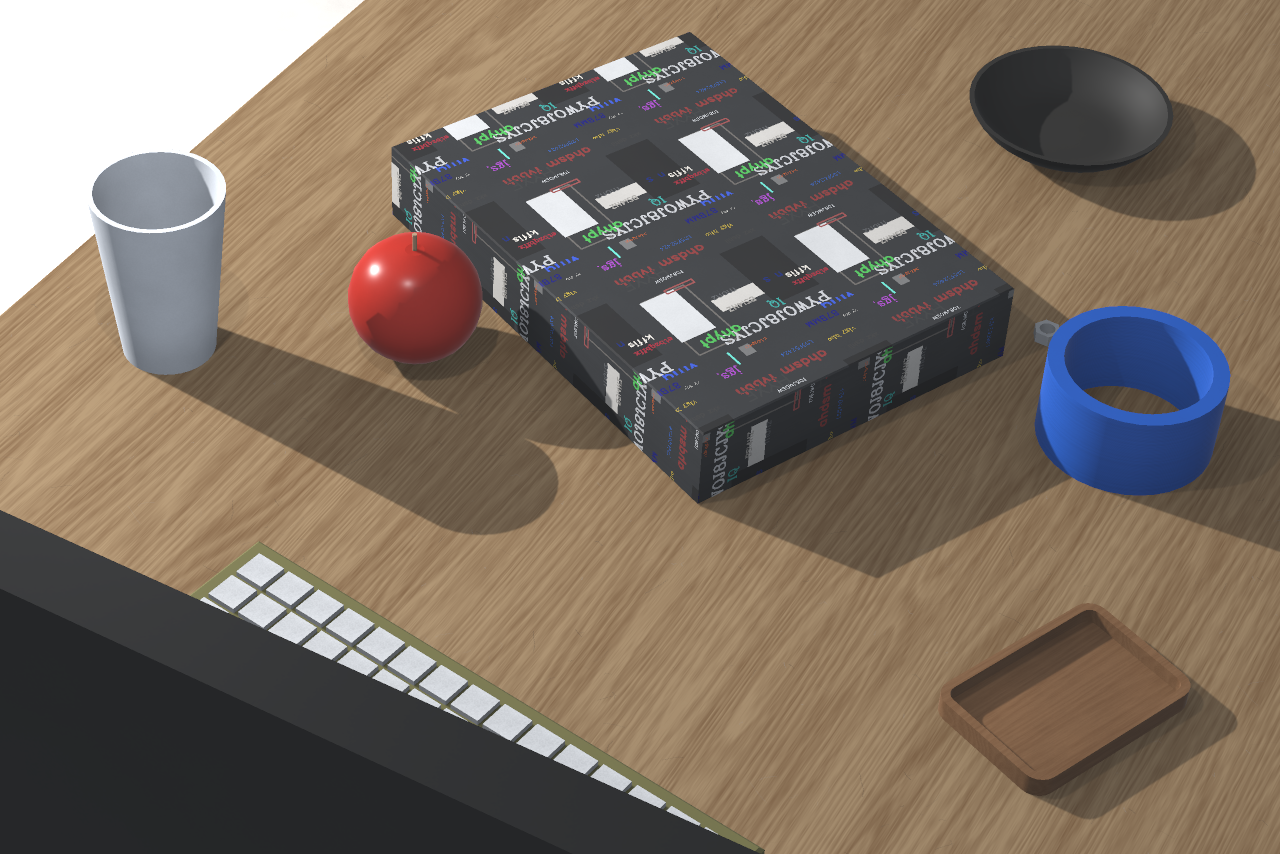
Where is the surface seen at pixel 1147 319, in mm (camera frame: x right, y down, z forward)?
(263, -56, 1474)

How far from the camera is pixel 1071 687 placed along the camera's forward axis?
133.9 cm

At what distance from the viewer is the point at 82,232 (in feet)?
8.580

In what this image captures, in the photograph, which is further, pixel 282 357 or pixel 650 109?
pixel 650 109

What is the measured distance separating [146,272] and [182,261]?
1.9 cm

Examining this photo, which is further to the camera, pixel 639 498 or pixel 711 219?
pixel 711 219

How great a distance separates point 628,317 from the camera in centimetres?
145.5

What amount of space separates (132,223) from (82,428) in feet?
0.364

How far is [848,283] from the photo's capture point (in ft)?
4.869

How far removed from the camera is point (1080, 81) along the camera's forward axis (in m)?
1.696

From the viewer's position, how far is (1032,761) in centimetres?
130.3

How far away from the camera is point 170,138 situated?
2.728 meters

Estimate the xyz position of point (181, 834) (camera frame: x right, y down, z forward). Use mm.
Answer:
(-106, 94, 656)

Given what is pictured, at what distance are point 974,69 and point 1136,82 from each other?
99 mm

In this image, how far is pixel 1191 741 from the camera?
1.321 metres

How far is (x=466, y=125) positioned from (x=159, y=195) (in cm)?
19.1

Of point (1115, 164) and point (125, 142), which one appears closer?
point (1115, 164)

